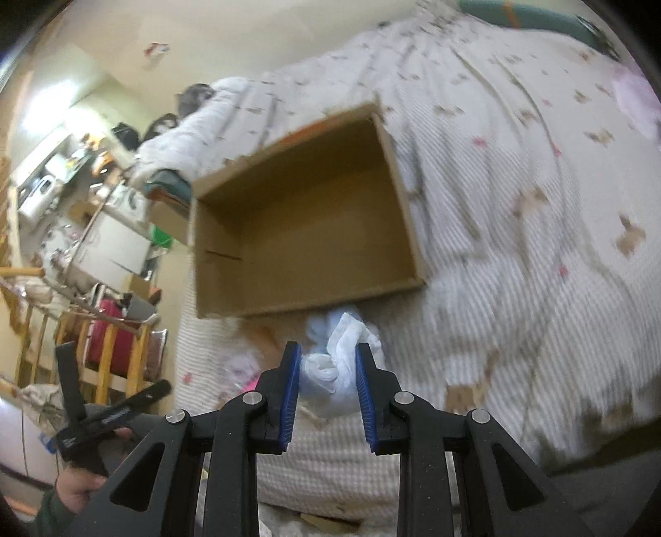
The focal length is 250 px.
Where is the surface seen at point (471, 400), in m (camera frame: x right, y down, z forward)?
(0.128, 0.103, 0.185)

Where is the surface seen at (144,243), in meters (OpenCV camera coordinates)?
(-2.100, -0.489, 2.323)

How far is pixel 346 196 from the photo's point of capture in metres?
0.337

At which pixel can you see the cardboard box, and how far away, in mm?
[305,215], 363 mm

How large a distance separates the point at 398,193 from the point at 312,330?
0.525 ft

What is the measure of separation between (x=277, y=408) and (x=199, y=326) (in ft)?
1.348

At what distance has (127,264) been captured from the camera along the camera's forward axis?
2.057 meters

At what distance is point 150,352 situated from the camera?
1.349m

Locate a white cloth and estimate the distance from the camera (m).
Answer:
(338, 363), 0.124 m

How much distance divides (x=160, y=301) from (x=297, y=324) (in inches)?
75.51

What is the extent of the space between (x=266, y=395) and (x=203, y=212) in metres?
0.347

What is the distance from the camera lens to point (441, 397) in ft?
0.670

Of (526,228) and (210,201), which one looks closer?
(526,228)

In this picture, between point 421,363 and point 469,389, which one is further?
point 421,363

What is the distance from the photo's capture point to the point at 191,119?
0.724m

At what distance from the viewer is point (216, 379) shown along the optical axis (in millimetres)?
354

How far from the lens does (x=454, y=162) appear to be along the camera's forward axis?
300mm

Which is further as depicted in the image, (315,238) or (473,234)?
(315,238)

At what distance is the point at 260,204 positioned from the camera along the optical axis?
39.2 cm
